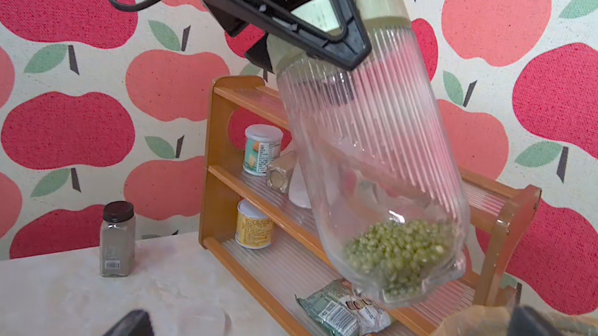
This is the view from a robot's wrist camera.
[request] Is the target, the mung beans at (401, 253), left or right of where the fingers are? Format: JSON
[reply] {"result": "right"}
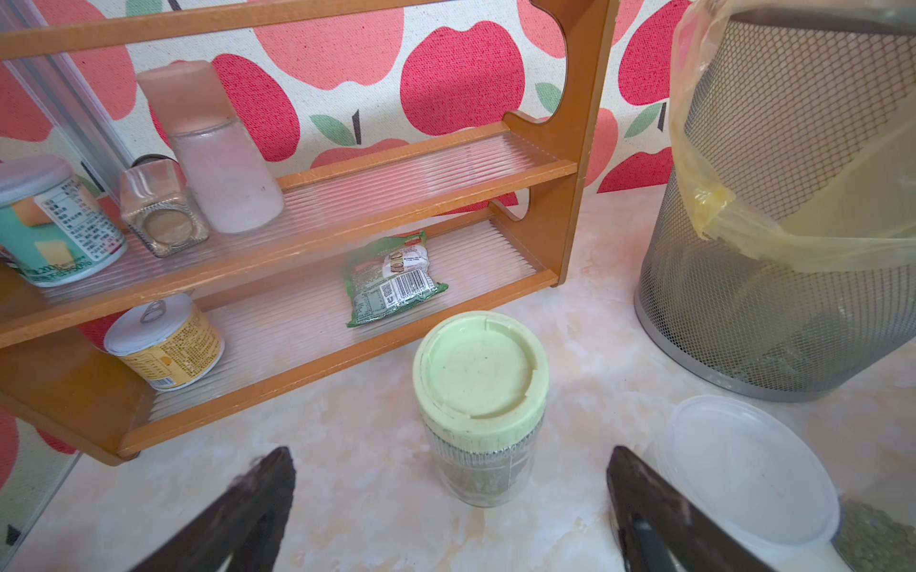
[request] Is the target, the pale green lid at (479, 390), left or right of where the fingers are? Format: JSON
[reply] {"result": "right"}
